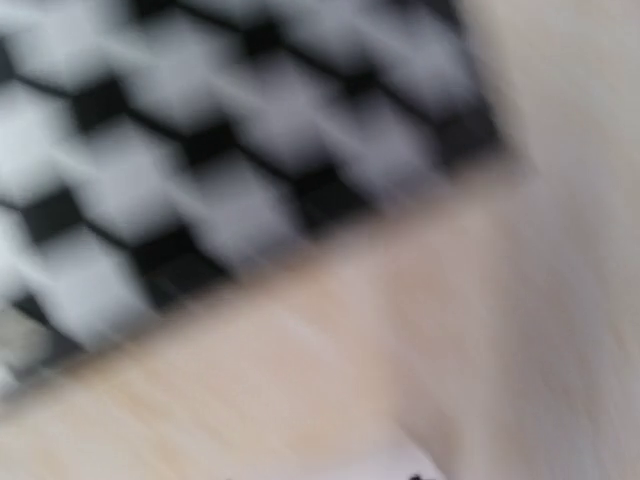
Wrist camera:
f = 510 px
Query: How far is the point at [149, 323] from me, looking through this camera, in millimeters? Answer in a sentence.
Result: The camera is 207 mm from the point at [149, 323].
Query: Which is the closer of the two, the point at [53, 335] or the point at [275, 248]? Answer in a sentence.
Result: The point at [53, 335] sits closer.
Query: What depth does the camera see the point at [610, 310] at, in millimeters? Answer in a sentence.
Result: The point at [610, 310] sits about 288 mm away.
